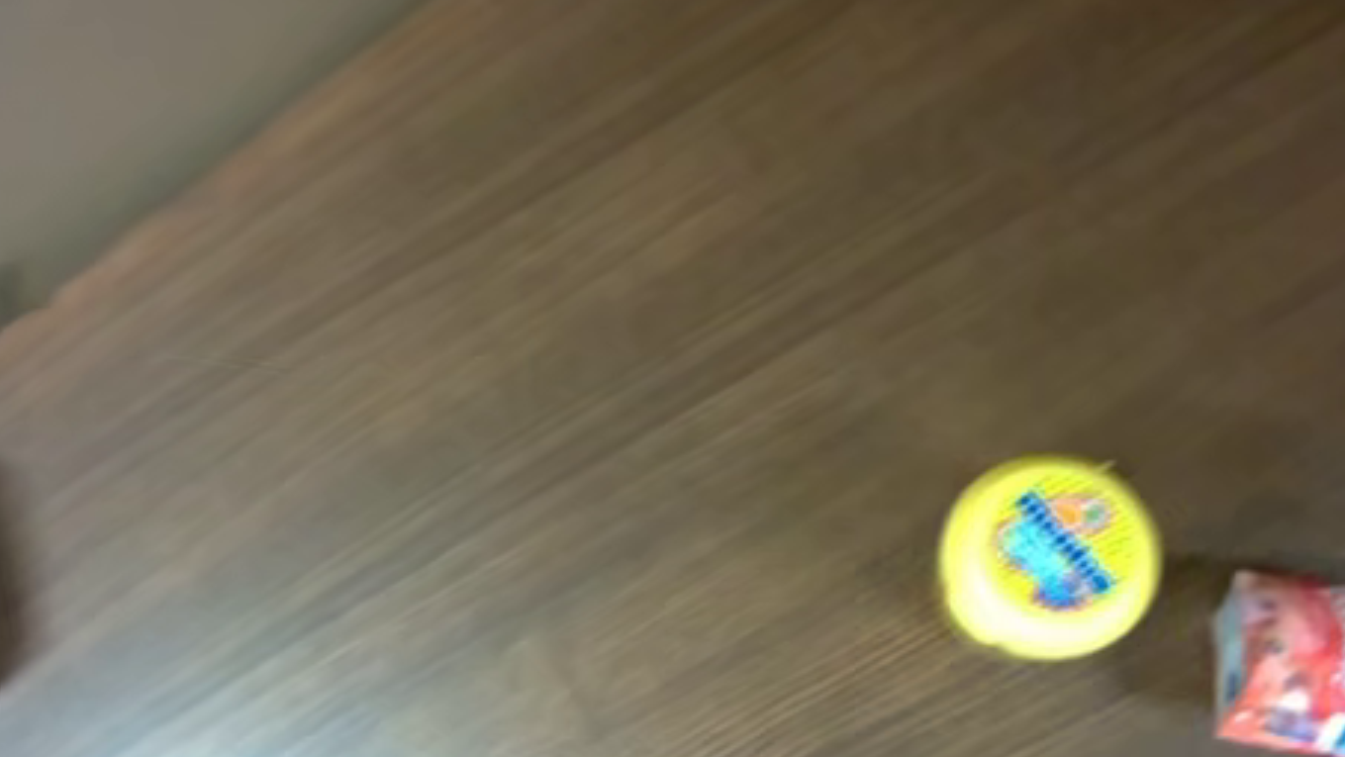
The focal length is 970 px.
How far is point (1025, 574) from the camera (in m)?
0.296
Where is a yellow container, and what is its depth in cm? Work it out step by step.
Position in the image: (1052, 535)
Edge pixels: (1049, 458), (1049, 657)
Size in pixels = 657 - 458 = 199 px
True size ≈ 6.2 cm
Distance from the camera = focal length · true size / size in pixels = 970 · 6.2 / 199 = 30.2 cm
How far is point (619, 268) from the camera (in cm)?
41.2
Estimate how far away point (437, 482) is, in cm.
41.6
